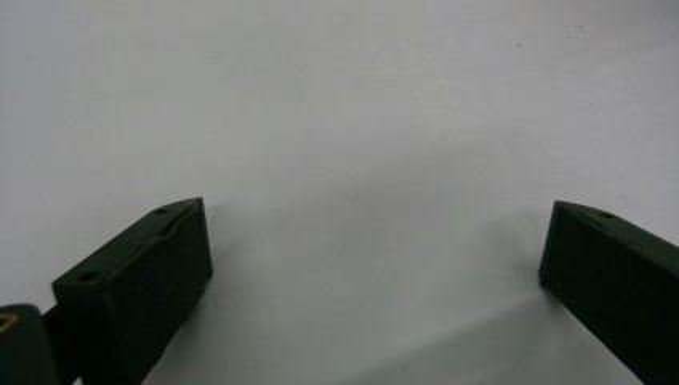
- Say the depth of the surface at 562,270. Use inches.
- About 3.7 inches.
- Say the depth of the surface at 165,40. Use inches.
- About 6.7 inches.
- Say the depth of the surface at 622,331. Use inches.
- About 3.1 inches.
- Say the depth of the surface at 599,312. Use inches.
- About 3.3 inches.
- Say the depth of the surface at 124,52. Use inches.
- About 6.2 inches.
